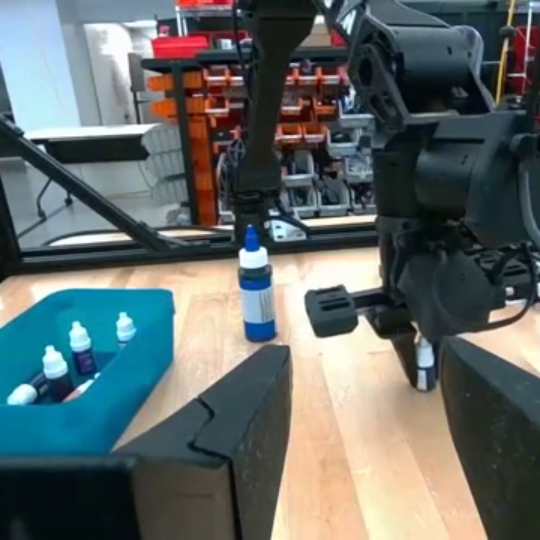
Which border of the frame, right or left, lies furthest from the white cap at (56,368)? Right.
Would the white cap at (56,368) survive a crop that discards the left half of the image? No.
